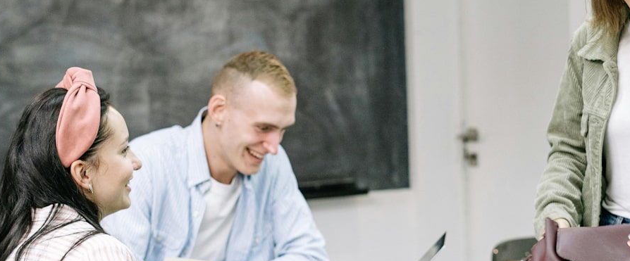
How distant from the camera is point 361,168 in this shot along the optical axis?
13.9 ft

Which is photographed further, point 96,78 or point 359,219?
point 359,219

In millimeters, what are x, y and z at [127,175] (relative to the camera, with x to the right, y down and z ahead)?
(-328, 79, 1662)

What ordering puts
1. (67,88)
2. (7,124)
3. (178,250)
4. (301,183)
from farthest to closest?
(301,183)
(7,124)
(178,250)
(67,88)

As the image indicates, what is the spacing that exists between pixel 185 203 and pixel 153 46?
3.67 ft

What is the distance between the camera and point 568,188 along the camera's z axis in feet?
6.31

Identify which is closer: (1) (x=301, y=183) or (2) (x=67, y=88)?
(2) (x=67, y=88)

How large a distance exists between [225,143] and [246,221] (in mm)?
257

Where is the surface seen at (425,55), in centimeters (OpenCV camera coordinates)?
(51, -35, 445)

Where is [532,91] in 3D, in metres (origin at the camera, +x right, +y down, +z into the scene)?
(1.04, -0.19, 4.54)

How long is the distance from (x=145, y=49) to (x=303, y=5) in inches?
29.8

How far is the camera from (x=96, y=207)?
5.37 feet

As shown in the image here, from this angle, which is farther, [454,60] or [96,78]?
[454,60]

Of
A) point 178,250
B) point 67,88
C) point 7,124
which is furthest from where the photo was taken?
point 7,124

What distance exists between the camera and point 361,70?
4.24m

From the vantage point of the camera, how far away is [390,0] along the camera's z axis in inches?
170

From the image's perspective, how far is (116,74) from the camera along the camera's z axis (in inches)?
143

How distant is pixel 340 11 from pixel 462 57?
0.74 meters

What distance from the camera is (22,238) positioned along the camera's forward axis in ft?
5.02

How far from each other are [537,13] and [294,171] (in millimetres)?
1413

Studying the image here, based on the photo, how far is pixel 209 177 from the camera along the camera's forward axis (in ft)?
9.29

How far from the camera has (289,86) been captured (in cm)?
286

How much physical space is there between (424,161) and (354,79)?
0.57m
